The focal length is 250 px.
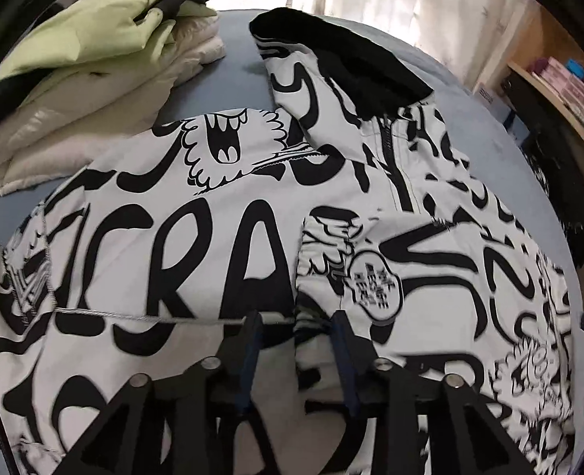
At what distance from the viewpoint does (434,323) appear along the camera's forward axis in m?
0.15

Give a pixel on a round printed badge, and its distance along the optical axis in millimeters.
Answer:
(374,293), 150 millimeters

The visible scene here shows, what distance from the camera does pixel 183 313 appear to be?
126mm

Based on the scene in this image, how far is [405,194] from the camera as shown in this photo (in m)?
0.20

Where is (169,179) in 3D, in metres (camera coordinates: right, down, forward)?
(-0.092, -0.046, 0.167)

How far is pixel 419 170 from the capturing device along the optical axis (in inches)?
8.93

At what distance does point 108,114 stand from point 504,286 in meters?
0.40

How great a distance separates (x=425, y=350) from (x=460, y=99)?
2.067 ft

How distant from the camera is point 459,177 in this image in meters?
0.23

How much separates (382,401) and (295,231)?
0.12m

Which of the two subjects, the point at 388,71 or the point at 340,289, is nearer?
the point at 340,289

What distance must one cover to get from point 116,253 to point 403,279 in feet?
0.65

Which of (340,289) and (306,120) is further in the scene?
(306,120)

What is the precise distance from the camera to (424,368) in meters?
0.13

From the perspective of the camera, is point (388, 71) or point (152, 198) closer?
point (152, 198)

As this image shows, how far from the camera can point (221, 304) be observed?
135 mm

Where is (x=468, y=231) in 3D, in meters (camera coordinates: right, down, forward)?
(0.173, -0.009, 0.198)

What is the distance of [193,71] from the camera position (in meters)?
0.24
